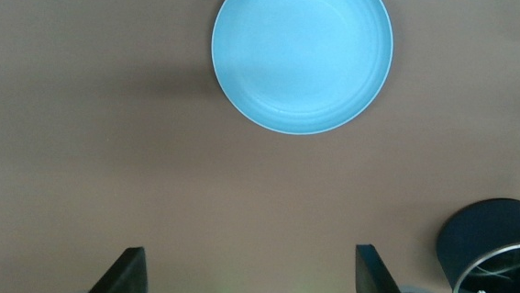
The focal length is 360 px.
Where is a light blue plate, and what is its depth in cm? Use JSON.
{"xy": [303, 40], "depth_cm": 40.3}
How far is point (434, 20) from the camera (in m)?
0.389
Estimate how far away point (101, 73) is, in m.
0.434
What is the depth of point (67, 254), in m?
0.581
